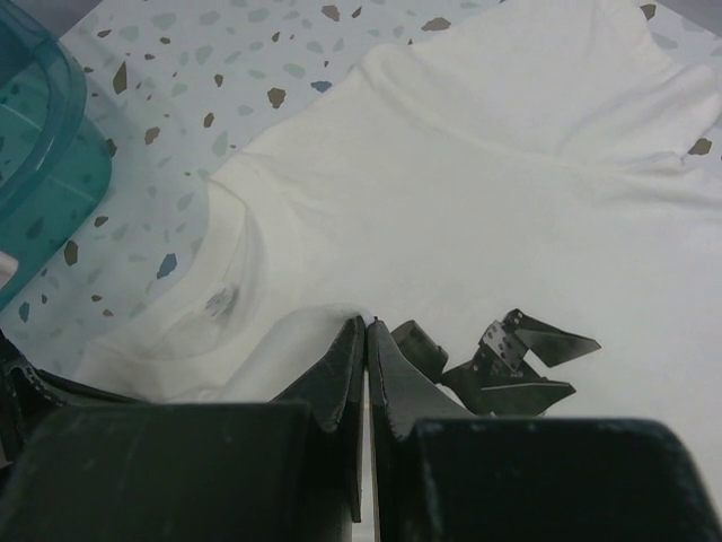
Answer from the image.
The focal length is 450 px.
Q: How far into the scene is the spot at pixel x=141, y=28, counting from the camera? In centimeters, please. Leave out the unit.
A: 39.6
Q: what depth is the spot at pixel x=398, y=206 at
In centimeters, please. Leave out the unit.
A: 31.5
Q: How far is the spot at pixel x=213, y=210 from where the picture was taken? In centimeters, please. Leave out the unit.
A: 33.4
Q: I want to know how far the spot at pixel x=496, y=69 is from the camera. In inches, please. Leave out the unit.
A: 13.0
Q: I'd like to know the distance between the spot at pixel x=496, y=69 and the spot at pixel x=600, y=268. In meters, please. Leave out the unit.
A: 0.166
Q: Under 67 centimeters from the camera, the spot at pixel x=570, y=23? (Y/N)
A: Y
